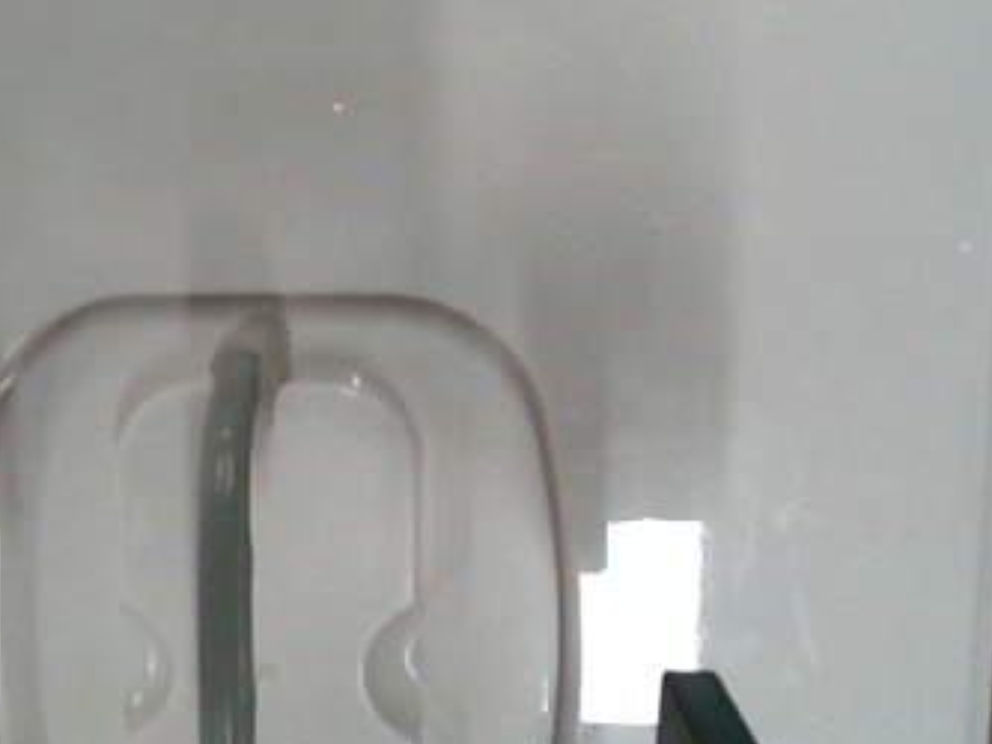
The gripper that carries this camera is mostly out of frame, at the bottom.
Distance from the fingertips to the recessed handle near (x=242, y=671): 3 cm.
